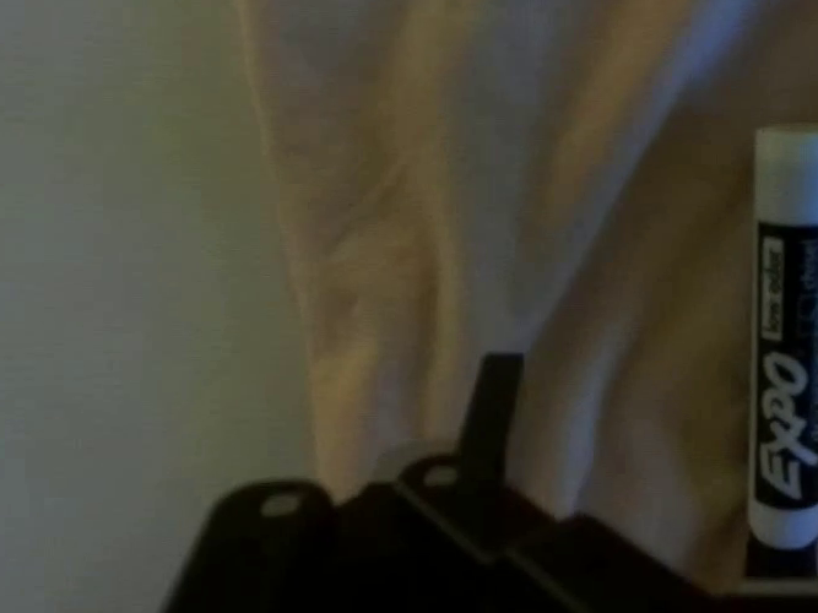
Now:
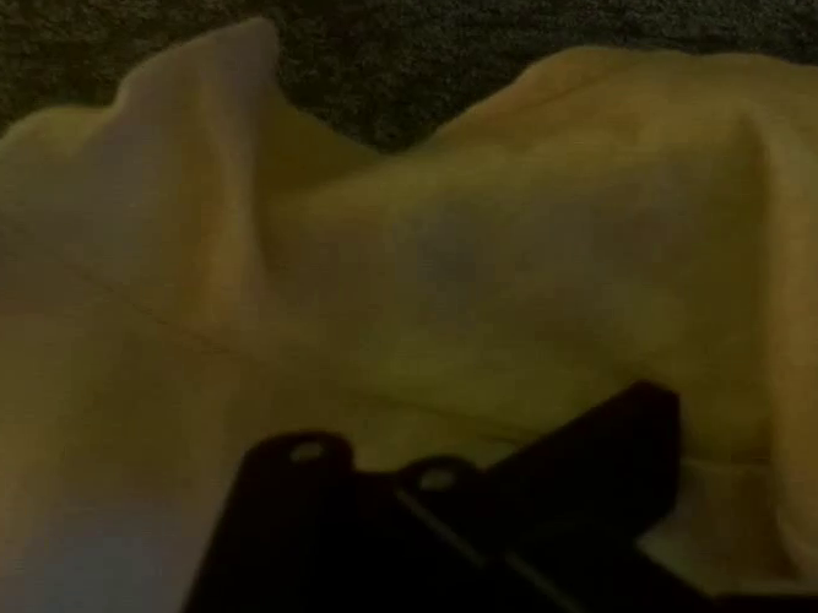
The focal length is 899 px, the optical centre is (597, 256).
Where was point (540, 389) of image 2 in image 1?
moved
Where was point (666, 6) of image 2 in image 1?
out of view
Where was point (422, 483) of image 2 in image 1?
on the gripper
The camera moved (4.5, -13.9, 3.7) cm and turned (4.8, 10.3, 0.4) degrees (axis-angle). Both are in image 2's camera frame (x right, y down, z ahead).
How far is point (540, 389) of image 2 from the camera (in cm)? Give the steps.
In image 1: it moved, so can't triangulate
Depth by eye ≈ 14.6 cm
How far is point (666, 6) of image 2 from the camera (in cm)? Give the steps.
In image 1: out of view, so can't triangulate
Depth by eye ≈ 83.3 cm
